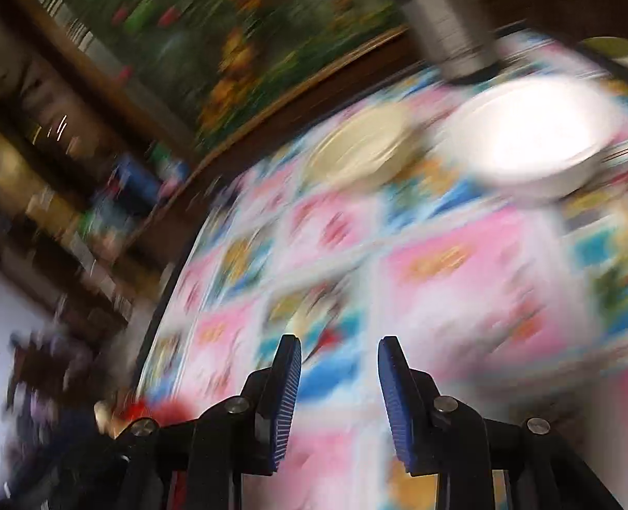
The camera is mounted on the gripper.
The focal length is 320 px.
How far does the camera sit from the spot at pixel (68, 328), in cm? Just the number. 338.1
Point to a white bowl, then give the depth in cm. (529, 139), 23.9 centimetres
